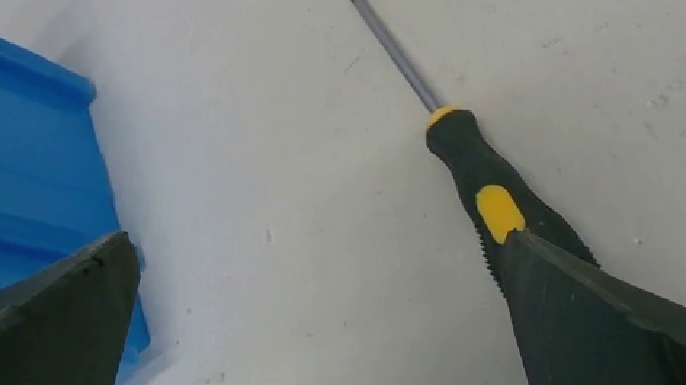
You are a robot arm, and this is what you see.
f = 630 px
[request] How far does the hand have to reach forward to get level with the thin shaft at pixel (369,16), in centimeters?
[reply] 16 centimeters or so.
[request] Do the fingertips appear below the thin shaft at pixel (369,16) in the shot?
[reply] Yes.
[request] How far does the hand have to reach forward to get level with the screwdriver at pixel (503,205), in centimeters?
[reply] 4 centimeters or so.
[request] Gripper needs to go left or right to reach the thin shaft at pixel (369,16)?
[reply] That's right.
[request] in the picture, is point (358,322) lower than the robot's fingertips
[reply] Yes.
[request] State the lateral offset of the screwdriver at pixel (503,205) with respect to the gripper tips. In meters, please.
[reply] 0.06 meters to the right, more or less.
